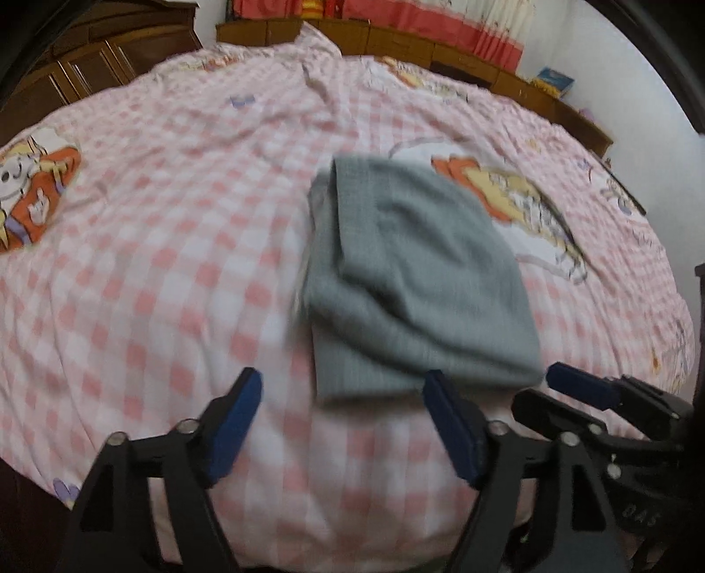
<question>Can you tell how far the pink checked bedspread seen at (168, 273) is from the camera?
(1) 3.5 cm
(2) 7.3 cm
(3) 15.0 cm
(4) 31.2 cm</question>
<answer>(3) 15.0 cm</answer>
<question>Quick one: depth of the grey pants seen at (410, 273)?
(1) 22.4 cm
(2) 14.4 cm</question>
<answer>(2) 14.4 cm</answer>
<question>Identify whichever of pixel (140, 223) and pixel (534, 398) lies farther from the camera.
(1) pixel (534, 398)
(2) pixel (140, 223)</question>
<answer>(2) pixel (140, 223)</answer>
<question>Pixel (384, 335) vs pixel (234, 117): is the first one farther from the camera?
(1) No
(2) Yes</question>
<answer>(1) No</answer>
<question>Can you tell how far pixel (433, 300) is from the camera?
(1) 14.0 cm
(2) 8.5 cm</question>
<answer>(1) 14.0 cm</answer>
